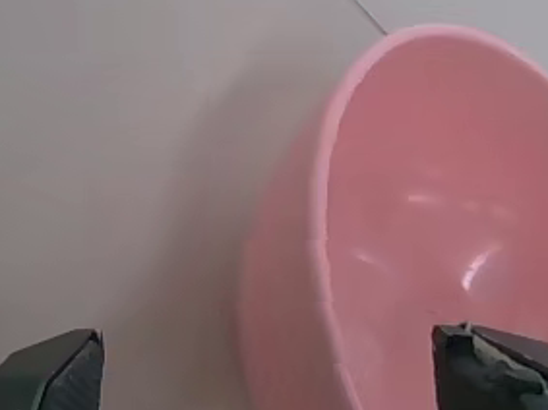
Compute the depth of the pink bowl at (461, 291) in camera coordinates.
I'd estimate 24.1 cm.
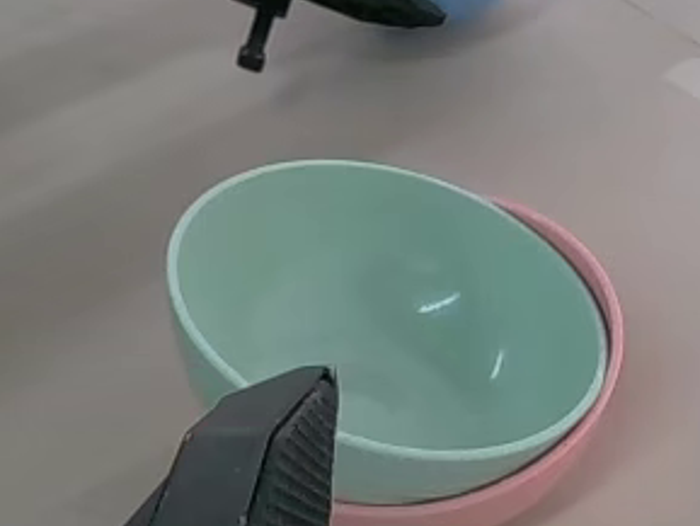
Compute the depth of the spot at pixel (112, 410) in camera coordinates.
I'd estimate 36.6 cm.
